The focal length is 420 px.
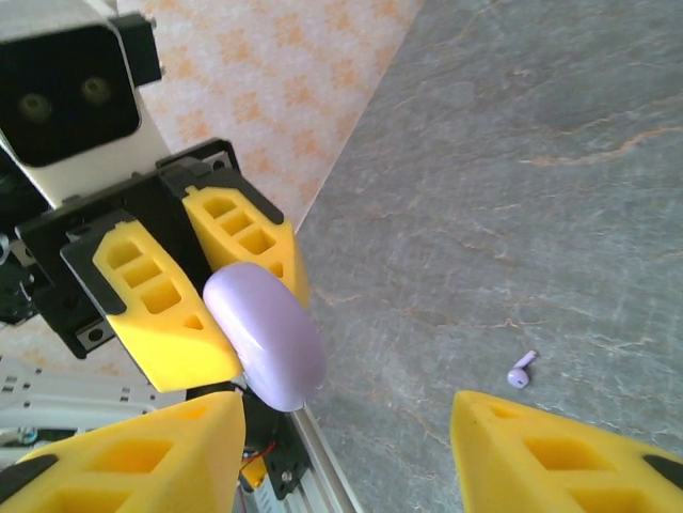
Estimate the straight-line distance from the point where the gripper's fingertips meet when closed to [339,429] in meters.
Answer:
0.436

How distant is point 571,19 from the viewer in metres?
0.442

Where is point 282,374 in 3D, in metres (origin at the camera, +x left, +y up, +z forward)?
(0.017, -0.033, 0.113)

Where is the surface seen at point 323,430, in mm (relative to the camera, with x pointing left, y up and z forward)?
(27, -219, 514)

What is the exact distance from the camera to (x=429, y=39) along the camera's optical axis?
0.641 meters

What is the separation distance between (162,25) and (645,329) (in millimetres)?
700

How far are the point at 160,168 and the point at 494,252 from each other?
32.9cm

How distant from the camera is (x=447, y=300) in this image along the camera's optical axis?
0.439 metres

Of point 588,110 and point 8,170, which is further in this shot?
point 588,110

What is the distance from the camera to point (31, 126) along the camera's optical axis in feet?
0.423

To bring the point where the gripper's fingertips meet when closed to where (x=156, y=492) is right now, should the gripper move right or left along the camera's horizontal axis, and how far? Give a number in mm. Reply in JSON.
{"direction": "left", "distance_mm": 26}

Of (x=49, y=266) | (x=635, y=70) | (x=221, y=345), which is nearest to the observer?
(x=221, y=345)

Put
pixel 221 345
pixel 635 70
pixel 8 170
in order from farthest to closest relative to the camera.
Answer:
pixel 635 70, pixel 8 170, pixel 221 345

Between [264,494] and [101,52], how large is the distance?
0.584 metres

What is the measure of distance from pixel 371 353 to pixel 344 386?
58 mm

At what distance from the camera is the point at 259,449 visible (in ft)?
1.813

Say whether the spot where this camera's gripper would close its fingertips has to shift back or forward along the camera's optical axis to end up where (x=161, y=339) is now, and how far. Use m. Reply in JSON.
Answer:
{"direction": "forward", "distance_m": 0.027}

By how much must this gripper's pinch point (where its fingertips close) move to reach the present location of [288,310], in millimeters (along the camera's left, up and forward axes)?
(16, 20, 20)

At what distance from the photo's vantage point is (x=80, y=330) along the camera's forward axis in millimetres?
170

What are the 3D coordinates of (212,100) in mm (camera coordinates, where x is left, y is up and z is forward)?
(219, 250, 683)

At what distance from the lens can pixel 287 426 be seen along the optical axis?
558 mm

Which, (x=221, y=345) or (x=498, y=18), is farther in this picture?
(x=498, y=18)

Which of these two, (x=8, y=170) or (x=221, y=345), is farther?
(x=8, y=170)

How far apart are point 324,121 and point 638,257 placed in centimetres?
59.0

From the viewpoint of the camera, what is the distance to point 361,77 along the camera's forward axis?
0.776 meters

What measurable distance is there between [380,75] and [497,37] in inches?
12.01

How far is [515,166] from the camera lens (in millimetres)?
431
